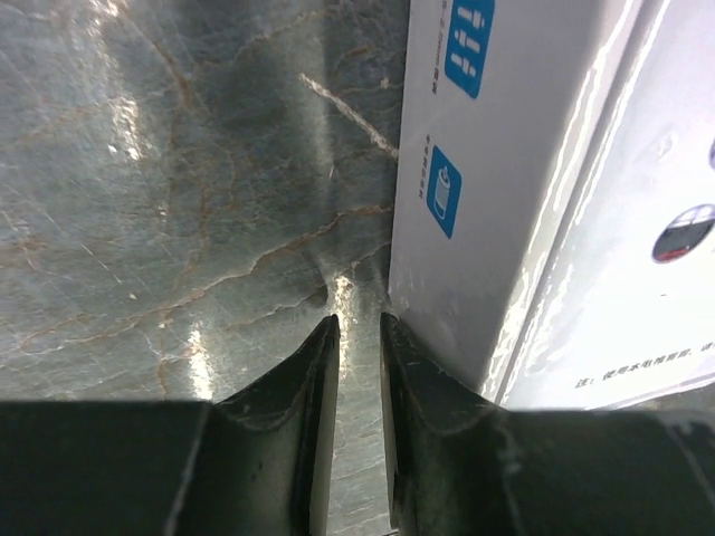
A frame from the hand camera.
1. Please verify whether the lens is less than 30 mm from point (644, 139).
Nope.
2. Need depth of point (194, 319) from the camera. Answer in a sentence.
Along the camera's viewing axis, point (194, 319) is 140 mm out.
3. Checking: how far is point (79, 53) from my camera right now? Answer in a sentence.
In this image, the depth of point (79, 53) is roughly 87 mm.
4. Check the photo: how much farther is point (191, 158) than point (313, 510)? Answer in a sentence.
The depth of point (191, 158) exceeds that of point (313, 510) by 35 mm.
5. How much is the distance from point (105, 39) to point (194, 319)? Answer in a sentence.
Point (194, 319) lies at a distance from point (105, 39) of about 82 mm.
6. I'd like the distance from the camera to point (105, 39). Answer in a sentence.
Seen from the camera, point (105, 39) lies at a depth of 86 mm.
